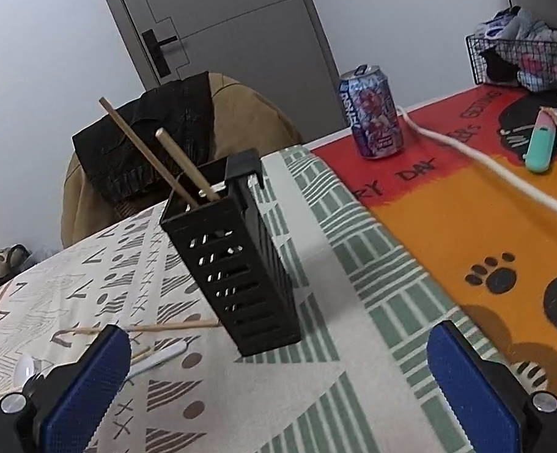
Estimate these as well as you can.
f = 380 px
Input: depth from camera for the spot at pixel (x=276, y=68)
A: 583 cm
B: 170 cm
C: 387 cm
D: 256 cm
Output: B
Input: Depth to the spot at pixel (x=222, y=447), please.
A: 20 cm
B: 12 cm
C: 34 cm
D: 7 cm
Output: A
Input: What's the distance from my viewpoint to the spot at pixel (x=71, y=228)?
A: 69 cm
B: 36 cm
C: 252 cm
D: 132 cm
Output: A
Input: So how far away from us is the spot at pixel (x=458, y=185) in this picture?
A: 36 cm
B: 62 cm
C: 108 cm
Output: A
